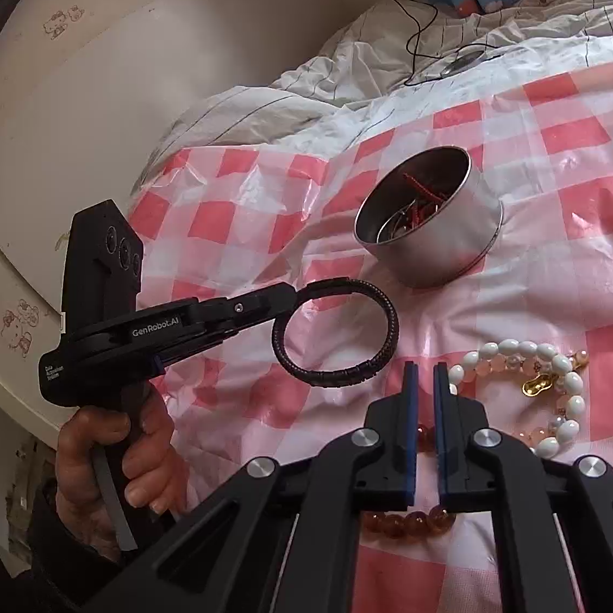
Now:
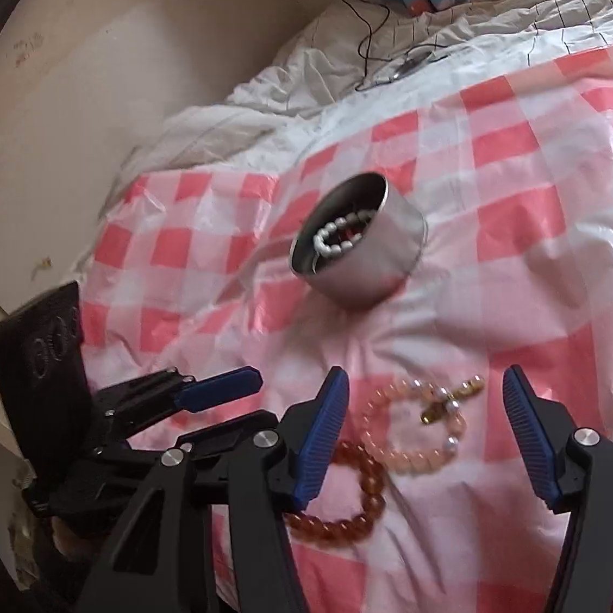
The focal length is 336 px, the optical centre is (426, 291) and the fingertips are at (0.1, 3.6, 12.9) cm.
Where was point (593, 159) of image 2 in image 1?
out of view
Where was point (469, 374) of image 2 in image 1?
[569, 348]
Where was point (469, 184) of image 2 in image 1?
[543, 169]
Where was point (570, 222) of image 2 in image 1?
out of view
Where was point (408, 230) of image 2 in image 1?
[487, 207]
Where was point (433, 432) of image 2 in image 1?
[537, 410]
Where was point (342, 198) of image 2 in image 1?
[415, 169]
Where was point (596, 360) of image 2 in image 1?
out of view
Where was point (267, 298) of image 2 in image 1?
[318, 275]
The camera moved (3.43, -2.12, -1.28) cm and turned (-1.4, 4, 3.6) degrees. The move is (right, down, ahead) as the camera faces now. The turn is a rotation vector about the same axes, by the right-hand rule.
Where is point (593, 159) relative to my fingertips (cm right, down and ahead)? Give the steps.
Match in image 1: out of view, so can't triangulate
Depth ≈ 18.4 cm
Right of the camera ≈ 10.7 cm
Down from the camera ≈ -8.5 cm
Offset = (right, down, depth) − fingertips = (10.7, -8.5, 18.4) − (0.1, 3.6, 12.9) = (10.6, -12.1, 5.5) cm
Between the fingers? no
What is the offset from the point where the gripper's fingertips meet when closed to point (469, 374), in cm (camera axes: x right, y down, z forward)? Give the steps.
Match in image 1: (569, 348)
Lens distortion: too large to triangulate
Depth ≈ 15.6 cm
Right of the camera ≈ 2.1 cm
Down from the camera ≈ 4.0 cm
Offset = (right, down, depth) − fingertips = (2.1, 4.0, 15.6) − (0.1, 3.6, 12.9) = (2.0, 0.4, 2.7) cm
Between the fingers? no
